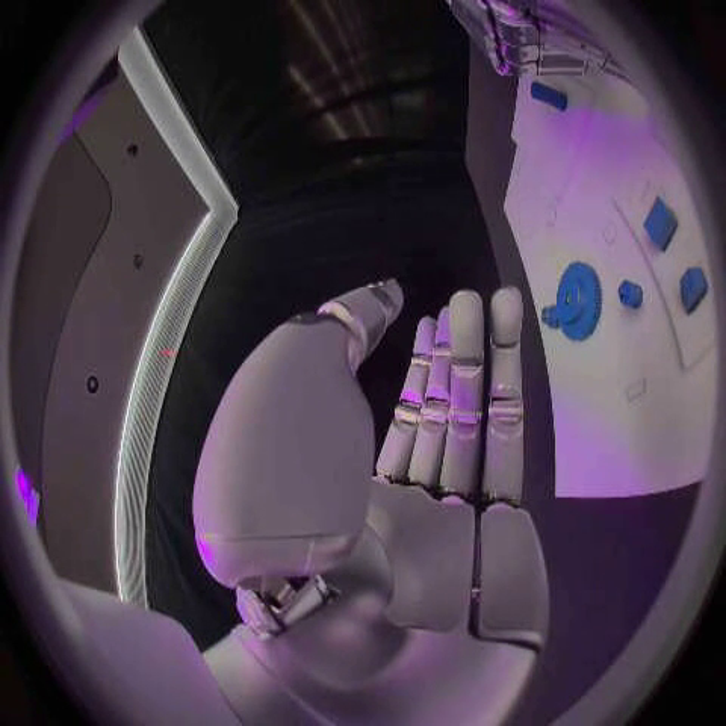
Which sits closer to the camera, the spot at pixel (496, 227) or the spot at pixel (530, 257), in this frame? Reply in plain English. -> The spot at pixel (530, 257) is in front.
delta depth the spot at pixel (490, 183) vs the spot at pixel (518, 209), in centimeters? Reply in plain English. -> Looks like 11.7 cm.
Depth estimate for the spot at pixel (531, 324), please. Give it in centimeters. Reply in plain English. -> The spot at pixel (531, 324) sits about 24.5 cm away.
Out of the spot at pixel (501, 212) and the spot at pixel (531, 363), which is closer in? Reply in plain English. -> That would be the spot at pixel (531, 363).
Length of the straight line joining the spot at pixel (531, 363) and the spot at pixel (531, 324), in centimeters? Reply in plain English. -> About 4.7 cm.
